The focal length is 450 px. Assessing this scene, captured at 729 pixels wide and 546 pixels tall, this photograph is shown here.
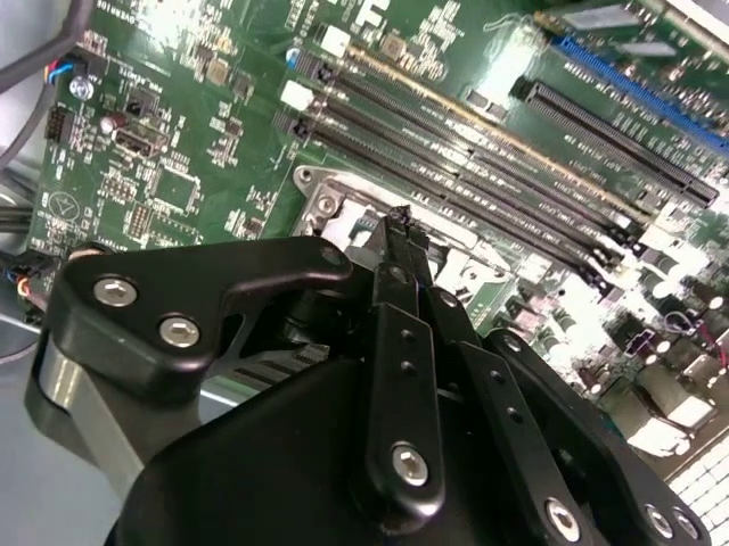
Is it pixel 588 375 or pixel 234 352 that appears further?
pixel 588 375

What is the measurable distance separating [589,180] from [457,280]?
0.219 ft

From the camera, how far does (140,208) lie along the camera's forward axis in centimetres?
18.7

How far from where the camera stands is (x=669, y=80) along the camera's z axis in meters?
0.126

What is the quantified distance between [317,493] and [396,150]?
137 millimetres

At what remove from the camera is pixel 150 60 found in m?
0.162

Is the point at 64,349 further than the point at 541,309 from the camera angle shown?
No

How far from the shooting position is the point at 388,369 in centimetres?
8.1

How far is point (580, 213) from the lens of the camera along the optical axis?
0.185 metres

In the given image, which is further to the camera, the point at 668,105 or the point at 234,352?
the point at 668,105

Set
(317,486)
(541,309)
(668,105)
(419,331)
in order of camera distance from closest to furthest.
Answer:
(317,486) → (419,331) → (668,105) → (541,309)

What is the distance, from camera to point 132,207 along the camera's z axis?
187 millimetres

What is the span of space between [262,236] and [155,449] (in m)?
0.137

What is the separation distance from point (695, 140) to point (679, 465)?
5.78 inches

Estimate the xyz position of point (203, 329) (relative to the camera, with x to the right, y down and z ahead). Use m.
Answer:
(-0.026, 0.010, 0.073)

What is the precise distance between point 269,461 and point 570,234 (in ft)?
0.548

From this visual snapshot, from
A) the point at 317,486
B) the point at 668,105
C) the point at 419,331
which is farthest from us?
the point at 668,105

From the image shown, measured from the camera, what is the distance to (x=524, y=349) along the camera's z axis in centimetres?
11.9

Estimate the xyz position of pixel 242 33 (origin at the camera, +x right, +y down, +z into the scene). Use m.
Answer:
(-0.043, -0.084, 0.158)

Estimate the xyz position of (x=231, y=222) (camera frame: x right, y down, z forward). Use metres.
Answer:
(-0.055, -0.020, 0.190)

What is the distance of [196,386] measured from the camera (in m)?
0.071

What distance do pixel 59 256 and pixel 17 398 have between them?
61 millimetres

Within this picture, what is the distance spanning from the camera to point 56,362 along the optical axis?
7.0 cm
